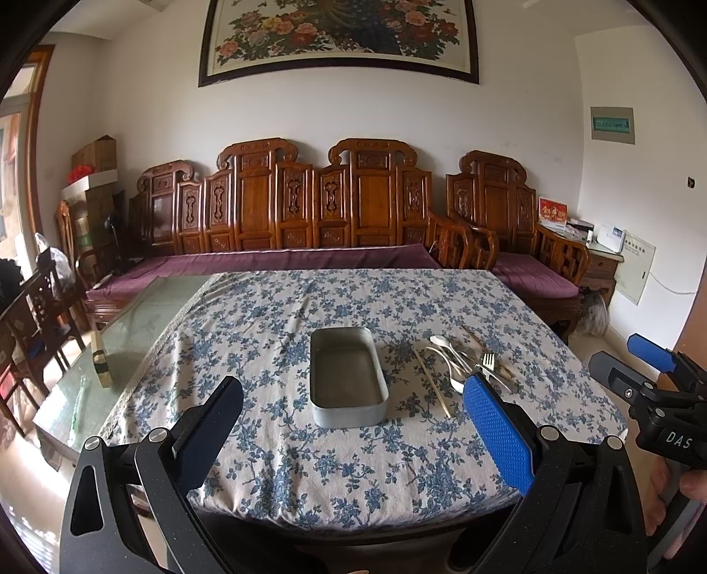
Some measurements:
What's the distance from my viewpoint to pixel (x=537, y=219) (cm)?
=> Approx. 153.0 cm
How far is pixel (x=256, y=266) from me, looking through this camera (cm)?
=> Approx. 130.0 cm
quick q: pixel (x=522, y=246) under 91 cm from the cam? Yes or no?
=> No
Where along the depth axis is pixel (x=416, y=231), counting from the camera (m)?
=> Approx. 1.561 m
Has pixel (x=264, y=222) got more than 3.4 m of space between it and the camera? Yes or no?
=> No
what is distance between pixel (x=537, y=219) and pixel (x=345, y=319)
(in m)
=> Approx. 1.680 m
